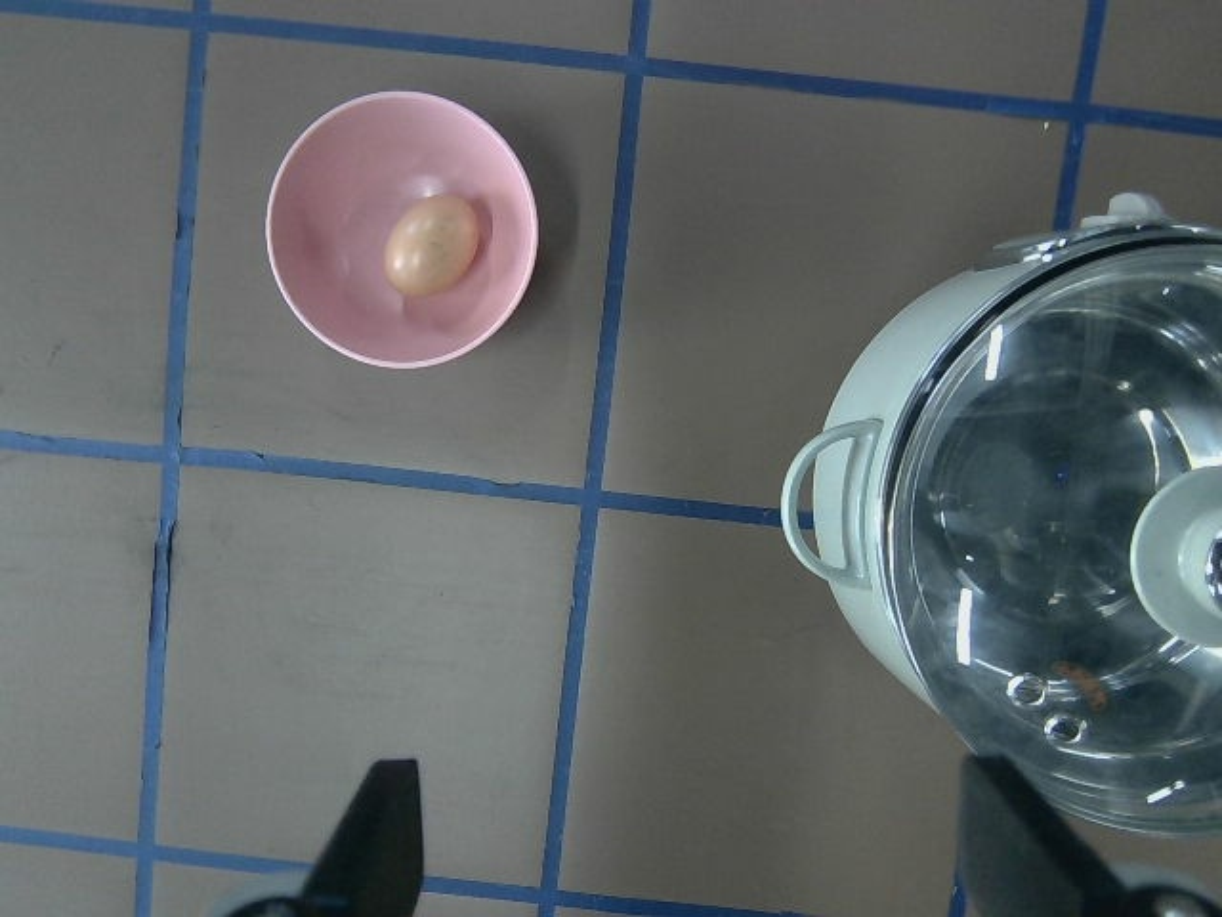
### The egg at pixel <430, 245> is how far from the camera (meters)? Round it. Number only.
0.46

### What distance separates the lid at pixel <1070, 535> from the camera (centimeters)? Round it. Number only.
44

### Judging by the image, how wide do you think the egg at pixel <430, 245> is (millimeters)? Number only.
44

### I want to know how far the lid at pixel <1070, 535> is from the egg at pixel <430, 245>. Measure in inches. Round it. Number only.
14

